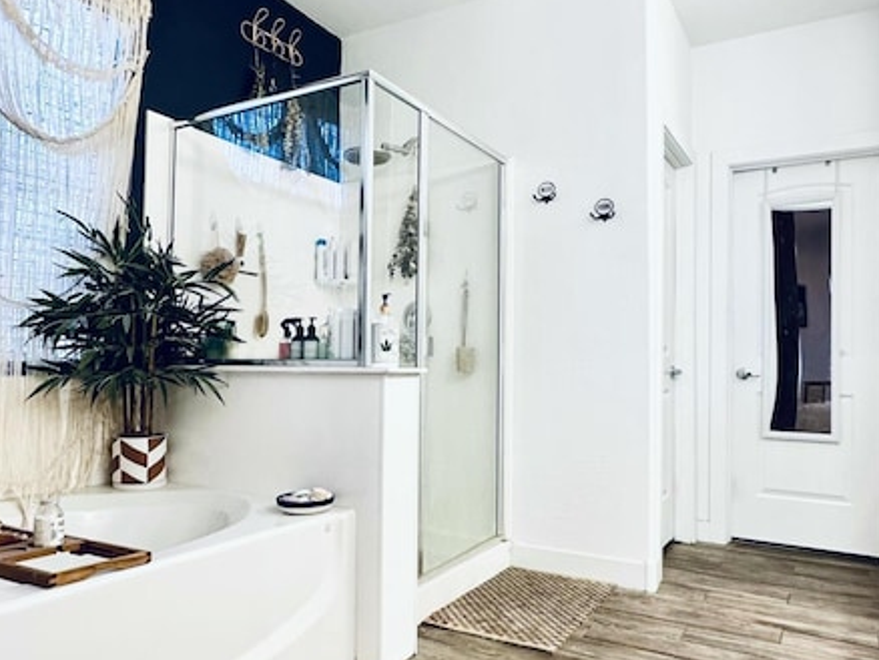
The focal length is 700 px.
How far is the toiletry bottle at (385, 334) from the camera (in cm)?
247.7
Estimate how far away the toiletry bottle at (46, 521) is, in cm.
172.4
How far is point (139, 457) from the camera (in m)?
2.600
